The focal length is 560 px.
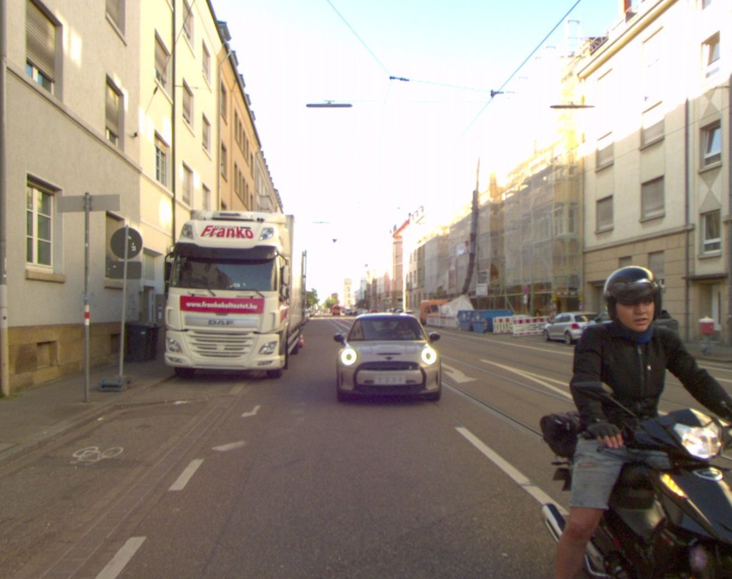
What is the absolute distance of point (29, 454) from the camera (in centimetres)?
601

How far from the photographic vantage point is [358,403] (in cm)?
938

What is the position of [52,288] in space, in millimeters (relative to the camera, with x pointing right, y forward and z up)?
(-6189, 10777, -3)

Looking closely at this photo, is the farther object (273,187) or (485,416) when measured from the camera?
(273,187)

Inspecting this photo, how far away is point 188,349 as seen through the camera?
37.0 ft

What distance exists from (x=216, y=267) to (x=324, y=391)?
3423mm

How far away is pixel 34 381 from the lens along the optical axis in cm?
1001

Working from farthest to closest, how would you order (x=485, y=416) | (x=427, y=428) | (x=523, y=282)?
(x=523, y=282) > (x=485, y=416) > (x=427, y=428)

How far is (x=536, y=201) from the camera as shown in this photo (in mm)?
33915

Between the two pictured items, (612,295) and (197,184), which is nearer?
(197,184)

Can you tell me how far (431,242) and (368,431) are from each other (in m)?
59.5

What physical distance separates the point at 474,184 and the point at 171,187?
30.6 meters

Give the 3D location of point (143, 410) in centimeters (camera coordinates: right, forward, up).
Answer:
(-354, 867, -193)

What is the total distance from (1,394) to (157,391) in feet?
9.28

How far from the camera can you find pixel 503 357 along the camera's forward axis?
18666mm

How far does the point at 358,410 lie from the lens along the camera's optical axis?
9021mm

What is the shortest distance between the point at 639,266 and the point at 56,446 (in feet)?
85.2

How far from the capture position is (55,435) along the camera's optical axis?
689cm

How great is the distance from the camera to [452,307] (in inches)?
1775

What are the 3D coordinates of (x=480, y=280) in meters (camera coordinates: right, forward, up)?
(9.04, 45.32, 0.59)

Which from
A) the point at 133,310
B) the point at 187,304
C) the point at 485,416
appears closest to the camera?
the point at 485,416

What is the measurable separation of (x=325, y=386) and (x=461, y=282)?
134 ft

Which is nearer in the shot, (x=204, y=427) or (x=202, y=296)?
(x=204, y=427)
